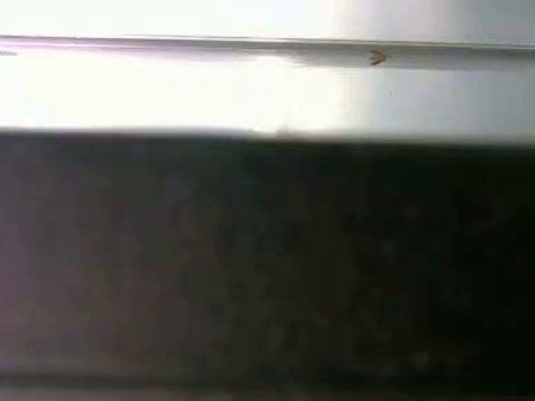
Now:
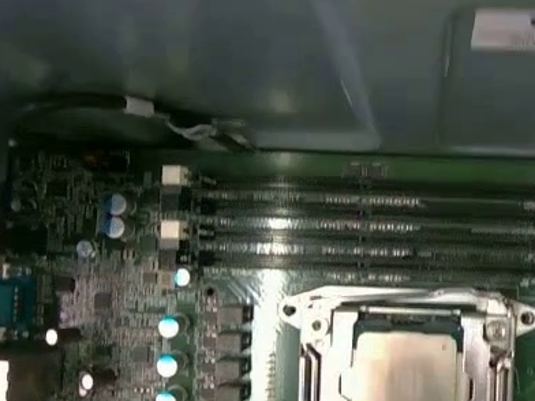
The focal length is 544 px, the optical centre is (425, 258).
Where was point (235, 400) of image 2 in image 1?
out of view
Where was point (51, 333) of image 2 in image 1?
out of view
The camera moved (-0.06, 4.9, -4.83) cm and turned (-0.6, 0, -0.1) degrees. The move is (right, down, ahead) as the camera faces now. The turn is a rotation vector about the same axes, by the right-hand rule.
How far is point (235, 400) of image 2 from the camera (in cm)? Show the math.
Same point in image 1: out of view, so can't triangulate
Estimated depth ≈ 20.7 cm
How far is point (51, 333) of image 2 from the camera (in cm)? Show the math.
Same point in image 1: out of view, so can't triangulate
Estimated depth ≈ 20.1 cm
